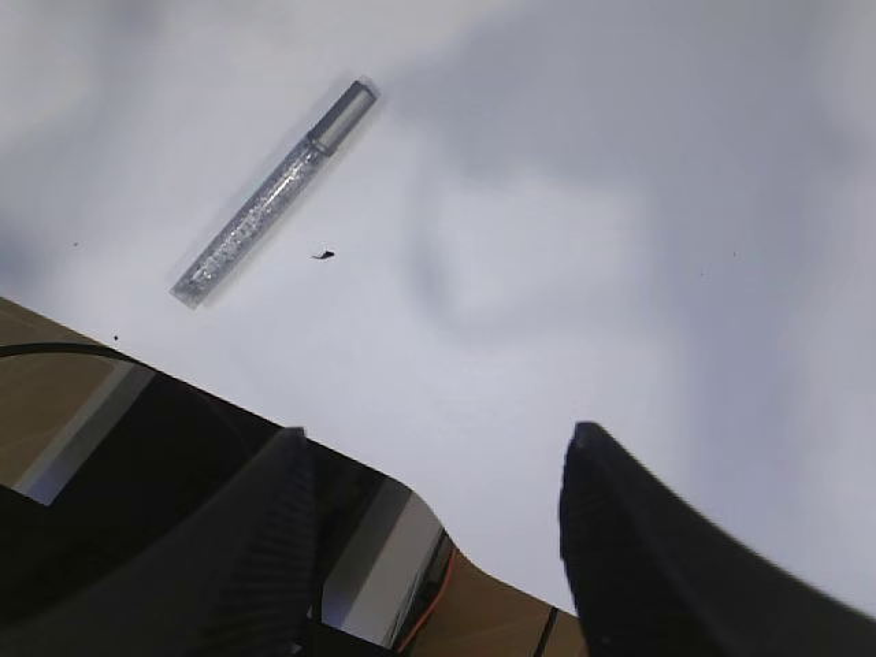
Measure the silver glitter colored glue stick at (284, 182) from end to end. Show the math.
True span: about 13.0 cm
Edge pixels: (182, 301), (369, 86)
Span in pixels = sqrt((369 - 182)^2 + (301 - 86)^2) = 285 px
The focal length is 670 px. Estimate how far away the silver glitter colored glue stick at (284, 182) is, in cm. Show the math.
Depth = focal length * true span / span in pixels = 670 * 13.0 / 285 = 30.6 cm
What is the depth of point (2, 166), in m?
0.322
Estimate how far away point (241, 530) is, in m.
0.083
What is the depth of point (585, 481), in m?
0.102
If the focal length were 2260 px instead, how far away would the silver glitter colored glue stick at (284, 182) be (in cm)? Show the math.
Depth = focal length * true span / span in pixels = 2260 * 13.0 / 285 = 103.1 cm
